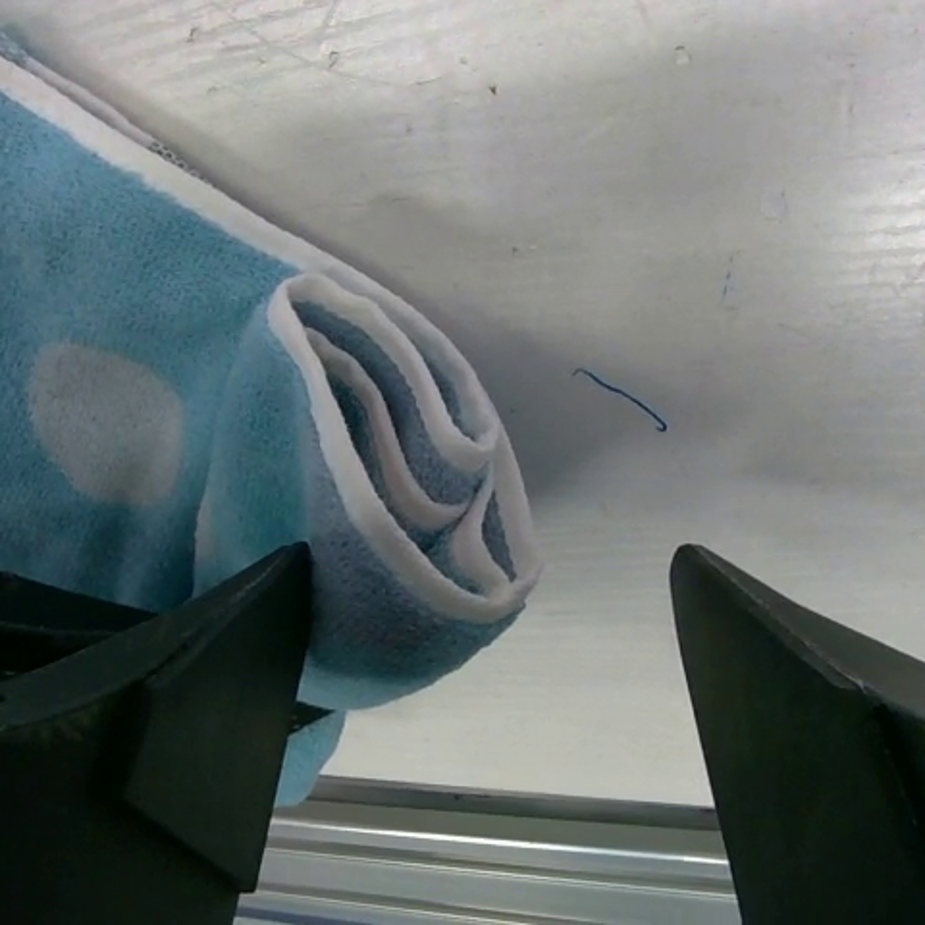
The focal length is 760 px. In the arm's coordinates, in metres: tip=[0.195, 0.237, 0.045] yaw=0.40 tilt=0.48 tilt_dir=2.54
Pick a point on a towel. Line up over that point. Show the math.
Towel: pixel (133, 390)
Where the gripper would land: (492, 565)
Offset right in the picture ~ -0.094 m
Offset up in the picture ~ 0.020 m
Picture right, in the arm's axes = (cos(yaw), sin(yaw)) = (cos(0.40), sin(0.40)) = (0.921, 0.389)
Picture up, in the arm's axes = (-sin(yaw), cos(yaw)) = (-0.389, 0.921)
Move = offset right * picture right + offset up * picture up = -0.094 * (0.921, 0.389) + 0.020 * (-0.389, 0.921) = (-0.094, -0.018) m
Goal = tip + move = (0.195, 0.237) + (-0.094, -0.018) = (0.101, 0.219) m
Distance to move = sqrt((-0.094)**2 + (-0.018)**2) = 0.096 m
Lined up before the move (within 0.02 m)? 0.096 >= 0.02, so no
